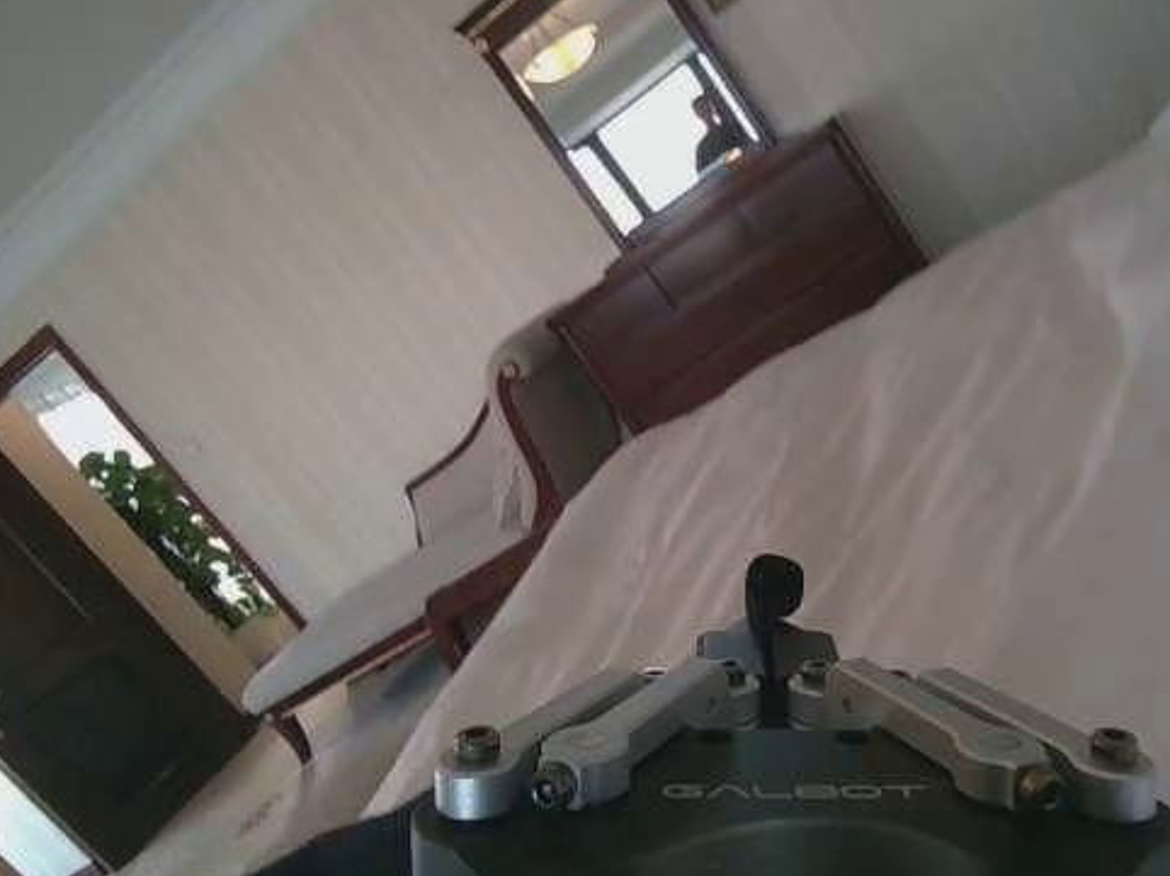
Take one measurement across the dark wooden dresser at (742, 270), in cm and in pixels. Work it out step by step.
Physical size ≈ 112.3 cm
Endpoints: (586, 362), (879, 190)
Apparent size = sqrt((879 - 586)^2 + (362 - 190)^2) = 340 px
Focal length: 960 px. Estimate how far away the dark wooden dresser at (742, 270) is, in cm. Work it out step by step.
Distance = focal length * physical size / apparent size = 960 * 112.3 / 340 = 317.1 cm
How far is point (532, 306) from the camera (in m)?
3.752
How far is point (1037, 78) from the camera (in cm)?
319.2
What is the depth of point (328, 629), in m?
3.734
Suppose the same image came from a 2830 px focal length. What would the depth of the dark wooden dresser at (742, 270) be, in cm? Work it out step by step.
Distance = focal length * physical size / apparent size = 2830 * 112.3 / 340 = 934.7 cm
